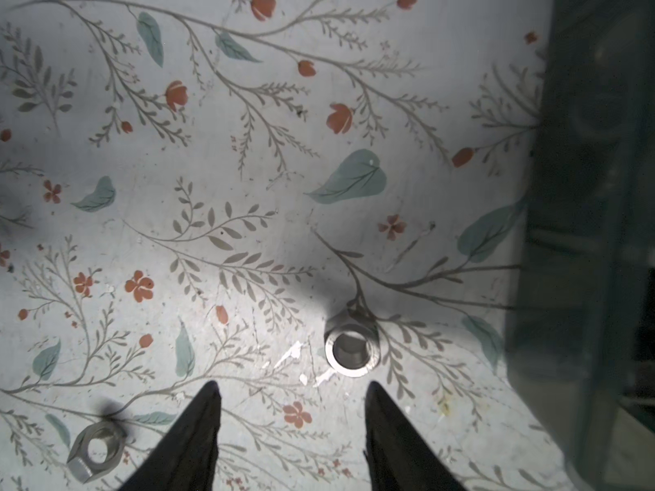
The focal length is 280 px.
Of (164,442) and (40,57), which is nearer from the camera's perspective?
(164,442)

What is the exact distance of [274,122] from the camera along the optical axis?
0.396 ft

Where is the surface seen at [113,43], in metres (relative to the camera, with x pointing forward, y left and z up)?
(0.118, 0.102, 0.091)

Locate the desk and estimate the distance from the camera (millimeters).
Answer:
(212, 170), 125 millimeters

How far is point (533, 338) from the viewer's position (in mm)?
112

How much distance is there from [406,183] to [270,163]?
0.06 m

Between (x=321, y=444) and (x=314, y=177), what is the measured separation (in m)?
0.13

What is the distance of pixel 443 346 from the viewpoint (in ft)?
0.44

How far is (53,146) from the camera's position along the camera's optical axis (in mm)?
127

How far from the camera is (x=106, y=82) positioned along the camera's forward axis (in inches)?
4.75

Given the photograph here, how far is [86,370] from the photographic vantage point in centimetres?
14.8

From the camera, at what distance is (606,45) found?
0.279ft

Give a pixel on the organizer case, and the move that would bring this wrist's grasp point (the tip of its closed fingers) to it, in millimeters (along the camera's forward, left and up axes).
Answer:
[577, 213], offset (-2, -87, 57)

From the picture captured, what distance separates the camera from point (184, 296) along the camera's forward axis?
0.14m

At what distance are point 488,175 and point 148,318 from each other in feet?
0.58

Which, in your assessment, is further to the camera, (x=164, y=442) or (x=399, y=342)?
(x=399, y=342)

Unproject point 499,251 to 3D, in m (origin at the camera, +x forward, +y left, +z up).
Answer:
(0.126, -0.071, -0.002)

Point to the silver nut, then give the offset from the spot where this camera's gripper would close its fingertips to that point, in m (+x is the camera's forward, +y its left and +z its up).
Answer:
(351, 350), offset (0.032, -0.023, 0.004)

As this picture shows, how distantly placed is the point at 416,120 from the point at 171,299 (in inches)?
5.60

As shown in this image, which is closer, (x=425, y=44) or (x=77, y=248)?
(x=425, y=44)
